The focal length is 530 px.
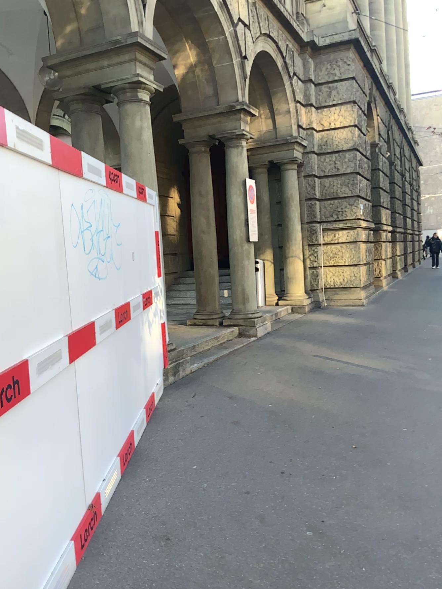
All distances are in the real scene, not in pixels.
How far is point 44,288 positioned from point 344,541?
1.96m

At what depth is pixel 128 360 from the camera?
405 centimetres

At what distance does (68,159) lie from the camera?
2809mm

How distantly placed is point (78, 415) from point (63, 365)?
37 cm

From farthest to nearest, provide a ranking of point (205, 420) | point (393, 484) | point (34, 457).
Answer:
point (205, 420)
point (393, 484)
point (34, 457)

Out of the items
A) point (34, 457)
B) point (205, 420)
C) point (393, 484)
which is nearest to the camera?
point (34, 457)

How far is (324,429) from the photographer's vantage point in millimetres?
4264

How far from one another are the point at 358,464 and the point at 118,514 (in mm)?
1628

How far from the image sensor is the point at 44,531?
7.40ft

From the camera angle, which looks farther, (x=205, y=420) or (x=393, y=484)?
(x=205, y=420)

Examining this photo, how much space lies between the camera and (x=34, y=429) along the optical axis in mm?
2200

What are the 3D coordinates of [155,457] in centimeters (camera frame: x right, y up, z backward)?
(-48, -120, -389)

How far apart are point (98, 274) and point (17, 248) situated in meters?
1.22

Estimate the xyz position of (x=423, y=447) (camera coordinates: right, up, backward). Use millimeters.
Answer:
(1475, -1114, -3855)

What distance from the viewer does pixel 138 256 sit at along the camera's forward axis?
14.4 feet

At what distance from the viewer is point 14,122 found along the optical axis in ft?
6.94

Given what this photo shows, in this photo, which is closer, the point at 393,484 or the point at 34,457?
the point at 34,457

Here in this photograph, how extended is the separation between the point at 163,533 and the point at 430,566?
4.44 ft

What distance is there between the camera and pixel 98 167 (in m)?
3.40

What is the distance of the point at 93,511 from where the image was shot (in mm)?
2815

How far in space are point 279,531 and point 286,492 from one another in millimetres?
438

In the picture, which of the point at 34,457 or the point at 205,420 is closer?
the point at 34,457

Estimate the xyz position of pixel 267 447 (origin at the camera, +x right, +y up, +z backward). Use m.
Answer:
(0.35, -1.15, -3.98)
